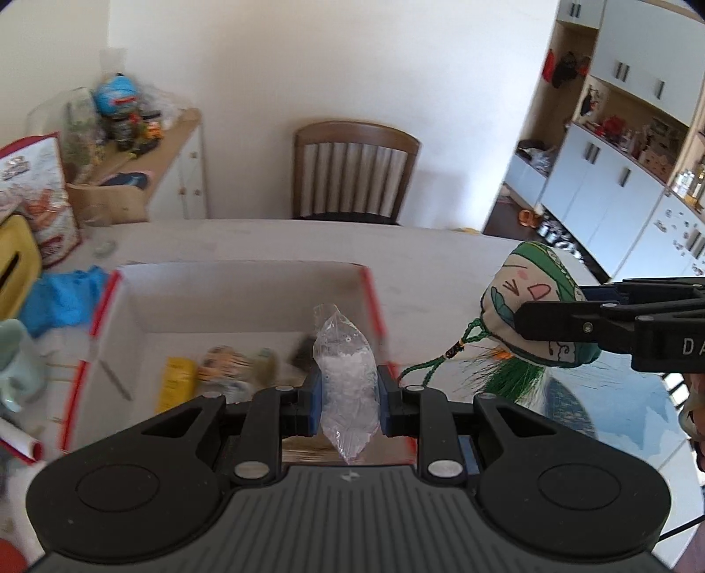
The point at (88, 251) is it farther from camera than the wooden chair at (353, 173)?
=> Nope.
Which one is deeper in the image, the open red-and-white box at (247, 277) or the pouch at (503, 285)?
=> The open red-and-white box is more distant.
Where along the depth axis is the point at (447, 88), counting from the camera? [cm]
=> Depth: 103cm.
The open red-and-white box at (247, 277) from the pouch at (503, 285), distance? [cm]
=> That's roughly 26cm.
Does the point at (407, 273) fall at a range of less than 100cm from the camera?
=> Yep.
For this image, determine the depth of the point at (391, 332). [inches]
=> I'd say 17in.
